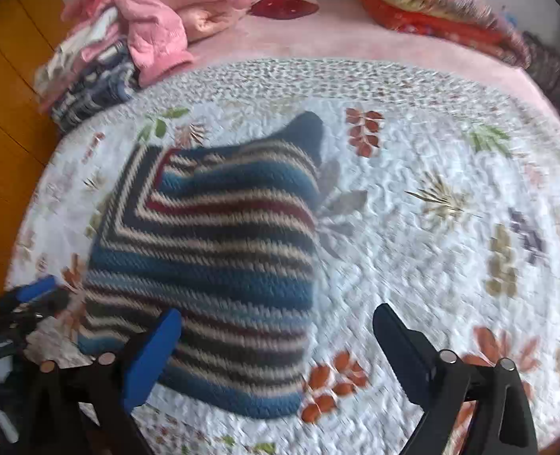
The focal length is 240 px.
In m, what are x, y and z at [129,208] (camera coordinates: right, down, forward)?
(-0.158, -0.022, 0.221)

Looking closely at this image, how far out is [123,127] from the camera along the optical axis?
17.57 inches

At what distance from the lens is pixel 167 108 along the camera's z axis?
42.6 centimetres

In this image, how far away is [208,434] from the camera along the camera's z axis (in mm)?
181

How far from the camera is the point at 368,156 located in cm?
29.1

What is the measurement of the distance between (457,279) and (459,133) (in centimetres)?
23.3

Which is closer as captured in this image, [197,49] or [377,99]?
[377,99]

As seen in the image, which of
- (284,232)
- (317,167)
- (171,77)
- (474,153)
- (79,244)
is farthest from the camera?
(171,77)

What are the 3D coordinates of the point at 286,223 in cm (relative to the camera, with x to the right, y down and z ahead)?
(0.5, -0.3, 18.2)

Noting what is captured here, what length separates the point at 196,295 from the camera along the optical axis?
19.0cm

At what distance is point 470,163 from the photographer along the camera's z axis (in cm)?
25.9

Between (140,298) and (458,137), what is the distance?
1.532 ft

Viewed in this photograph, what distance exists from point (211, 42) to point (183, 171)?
0.605 meters

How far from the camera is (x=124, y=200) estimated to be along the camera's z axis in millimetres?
223

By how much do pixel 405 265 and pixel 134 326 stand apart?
28.5cm

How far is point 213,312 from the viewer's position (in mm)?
178

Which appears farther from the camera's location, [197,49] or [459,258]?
[197,49]

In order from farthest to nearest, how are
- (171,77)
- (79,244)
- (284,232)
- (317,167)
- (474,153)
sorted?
(171,77) > (79,244) > (474,153) > (317,167) > (284,232)

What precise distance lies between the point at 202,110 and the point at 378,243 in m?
0.366

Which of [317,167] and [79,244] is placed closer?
[317,167]

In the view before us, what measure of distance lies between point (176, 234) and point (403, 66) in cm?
51.3

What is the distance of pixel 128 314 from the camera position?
7.81 inches

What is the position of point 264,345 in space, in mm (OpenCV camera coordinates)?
(-11, 84, 159)
